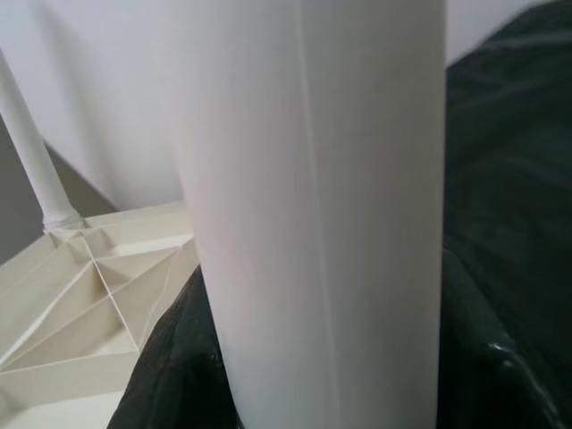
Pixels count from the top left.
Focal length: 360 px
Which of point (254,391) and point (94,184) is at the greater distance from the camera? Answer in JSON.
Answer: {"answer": "point (94,184)"}
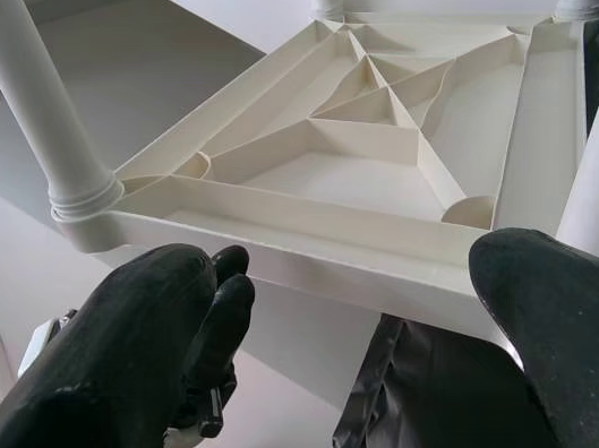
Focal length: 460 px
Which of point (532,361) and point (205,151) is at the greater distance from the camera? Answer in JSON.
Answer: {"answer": "point (205,151)"}
